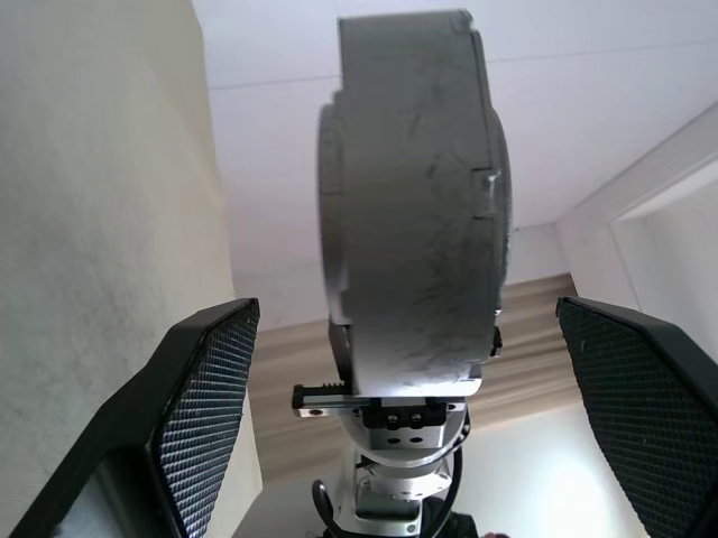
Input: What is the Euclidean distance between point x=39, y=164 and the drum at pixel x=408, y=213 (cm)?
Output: About 18.8 centimetres.
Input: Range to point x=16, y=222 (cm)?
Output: The depth is 16.4 centimetres.
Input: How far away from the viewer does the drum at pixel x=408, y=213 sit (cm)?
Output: Roughly 7.7 centimetres.
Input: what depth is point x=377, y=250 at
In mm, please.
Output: Approximately 79 millimetres.
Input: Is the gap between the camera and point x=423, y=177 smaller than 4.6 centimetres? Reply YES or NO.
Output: NO
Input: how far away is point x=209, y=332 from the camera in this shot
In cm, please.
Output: Roughly 7.6 centimetres.
